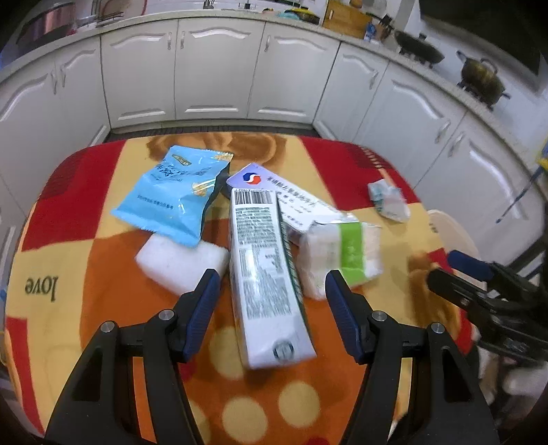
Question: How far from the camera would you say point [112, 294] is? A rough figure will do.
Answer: 0.13 m.

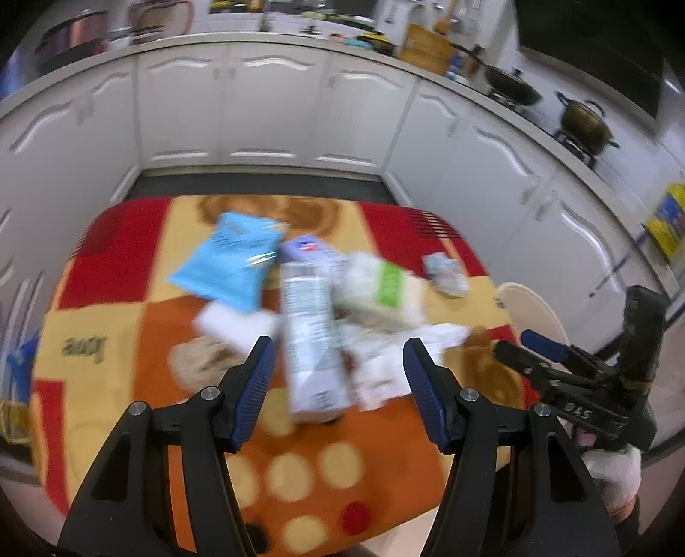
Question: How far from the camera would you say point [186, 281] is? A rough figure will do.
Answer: 0.20 m.

